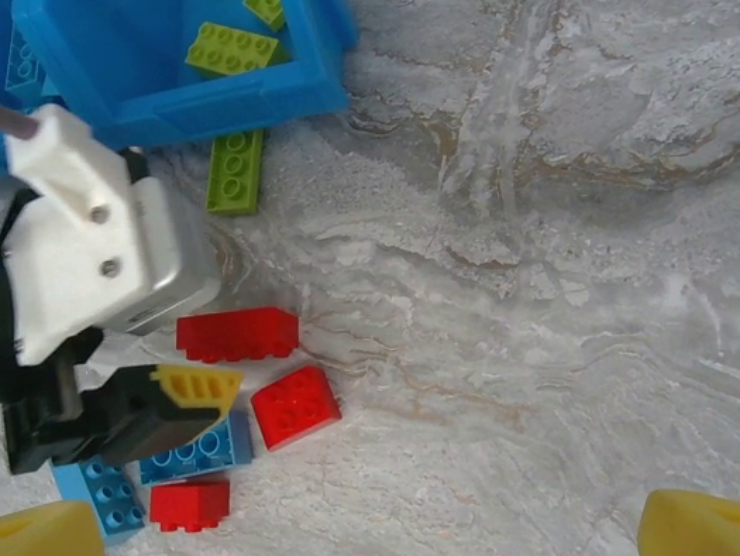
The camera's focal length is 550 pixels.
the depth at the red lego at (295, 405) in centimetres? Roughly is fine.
I'd estimate 30 centimeters.
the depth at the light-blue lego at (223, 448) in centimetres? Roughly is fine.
I'd estimate 31 centimeters.
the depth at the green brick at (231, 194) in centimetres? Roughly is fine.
I'd estimate 36 centimeters.
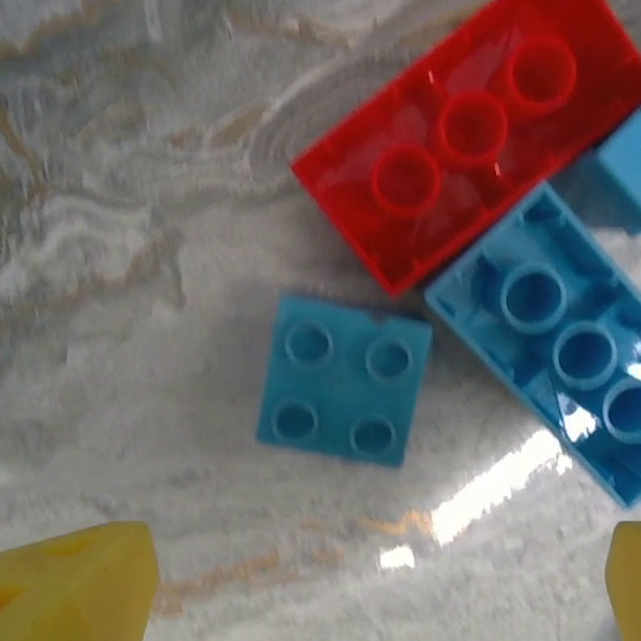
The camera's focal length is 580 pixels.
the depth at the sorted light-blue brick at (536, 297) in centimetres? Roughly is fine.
I'd estimate 12 centimeters.
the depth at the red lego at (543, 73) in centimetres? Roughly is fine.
I'd estimate 11 centimeters.
